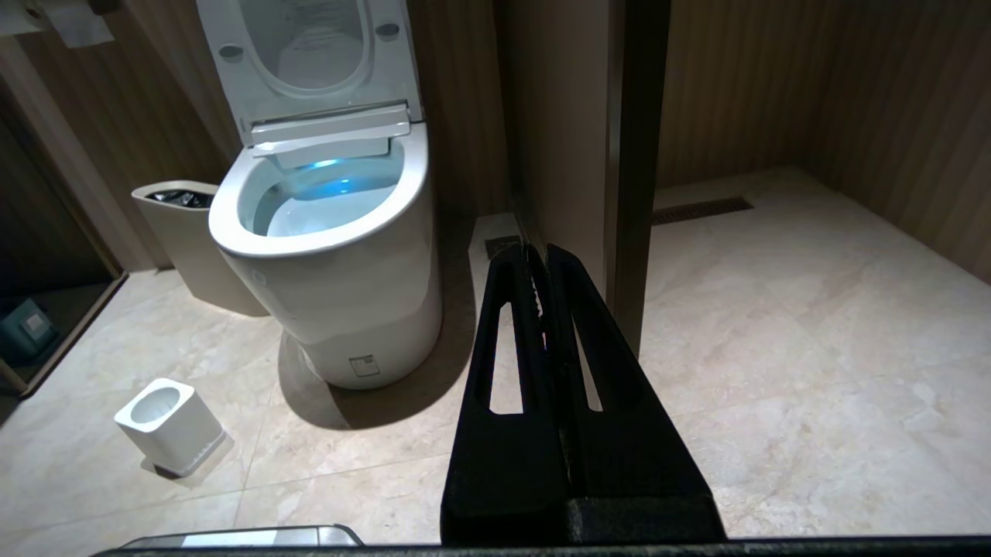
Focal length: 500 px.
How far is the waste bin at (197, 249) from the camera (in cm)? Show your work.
Physical span ~ 33.8 cm
Opposite edges: (170, 181), (221, 307)
Apparent span = sqrt((221 - 170)**2 + (307 - 181)**2) = 136 px
Depth = focal length * physical span / apparent span = 500 * 33.8 / 136 = 124.3 cm
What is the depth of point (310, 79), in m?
1.031
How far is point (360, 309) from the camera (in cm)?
83.4
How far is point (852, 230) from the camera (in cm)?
122.3
